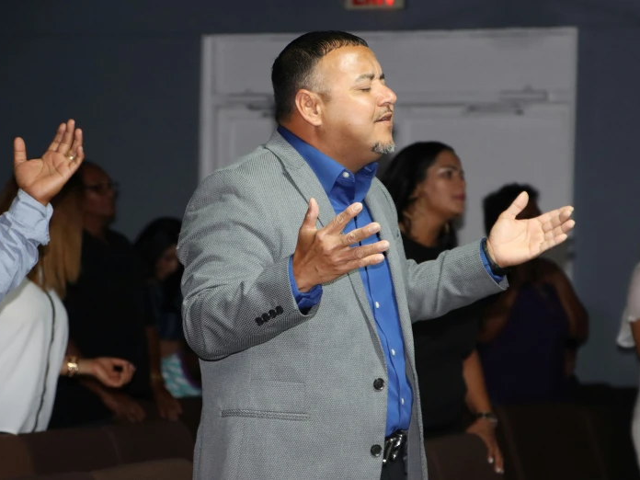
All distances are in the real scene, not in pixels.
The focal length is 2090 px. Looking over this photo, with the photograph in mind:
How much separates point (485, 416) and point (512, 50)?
5234mm

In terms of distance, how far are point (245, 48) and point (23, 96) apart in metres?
1.61

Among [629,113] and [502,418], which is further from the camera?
[629,113]

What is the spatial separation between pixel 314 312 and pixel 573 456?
5427 mm

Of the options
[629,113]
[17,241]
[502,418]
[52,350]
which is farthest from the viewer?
[629,113]

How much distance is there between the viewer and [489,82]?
12.2m

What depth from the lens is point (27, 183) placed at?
4316 mm

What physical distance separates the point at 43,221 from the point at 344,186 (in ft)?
2.05

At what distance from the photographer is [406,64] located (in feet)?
40.8

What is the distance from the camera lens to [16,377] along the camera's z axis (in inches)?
228

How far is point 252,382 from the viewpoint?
3.83 metres

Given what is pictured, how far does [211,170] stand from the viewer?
504 inches

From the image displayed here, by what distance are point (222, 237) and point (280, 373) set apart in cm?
27

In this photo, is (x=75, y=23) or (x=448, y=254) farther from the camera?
(x=75, y=23)

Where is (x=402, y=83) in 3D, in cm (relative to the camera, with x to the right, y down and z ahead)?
(49, -93, 1245)

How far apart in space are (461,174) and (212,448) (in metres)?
3.34

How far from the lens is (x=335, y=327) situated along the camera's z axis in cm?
390

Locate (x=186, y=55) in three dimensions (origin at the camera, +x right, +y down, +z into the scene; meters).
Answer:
(-0.83, -1.15, 13.05)

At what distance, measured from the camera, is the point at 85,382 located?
7703 millimetres

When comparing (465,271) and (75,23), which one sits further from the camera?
(75,23)

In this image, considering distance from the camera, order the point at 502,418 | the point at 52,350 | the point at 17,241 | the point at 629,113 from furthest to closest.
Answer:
the point at 629,113, the point at 502,418, the point at 52,350, the point at 17,241

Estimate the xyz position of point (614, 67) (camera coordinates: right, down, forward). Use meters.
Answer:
(1.68, -0.98, 11.92)

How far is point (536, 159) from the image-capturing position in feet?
39.7
